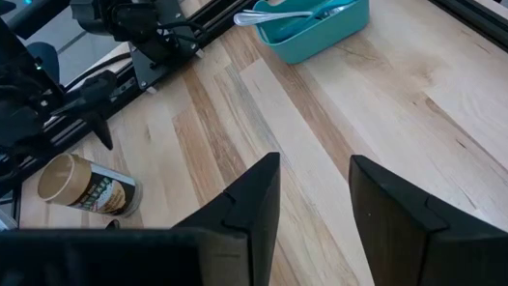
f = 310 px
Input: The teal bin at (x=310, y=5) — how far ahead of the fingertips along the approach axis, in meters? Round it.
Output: 0.40
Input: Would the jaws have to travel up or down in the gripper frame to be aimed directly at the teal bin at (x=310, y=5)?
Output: up
